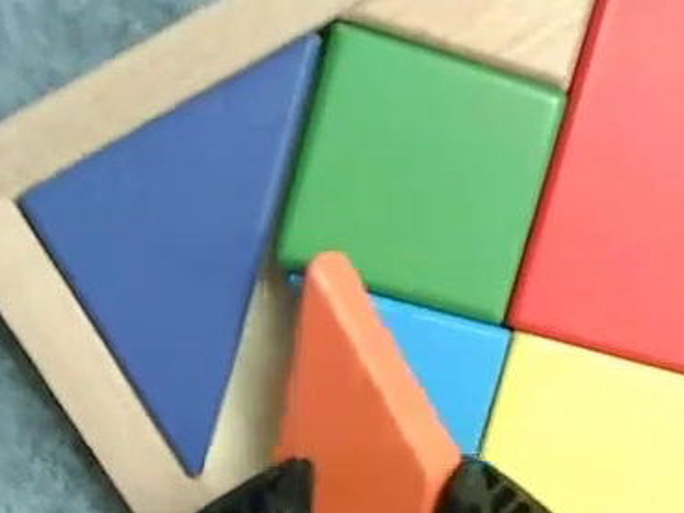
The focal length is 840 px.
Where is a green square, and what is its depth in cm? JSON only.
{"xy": [424, 151], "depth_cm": 12.2}
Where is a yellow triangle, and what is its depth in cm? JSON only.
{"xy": [670, 467], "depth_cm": 13.2}
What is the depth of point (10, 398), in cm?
13.0
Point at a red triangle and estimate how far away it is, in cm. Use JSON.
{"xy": [677, 257], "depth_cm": 12.8}
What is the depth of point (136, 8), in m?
0.12
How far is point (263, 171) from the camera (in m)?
0.12
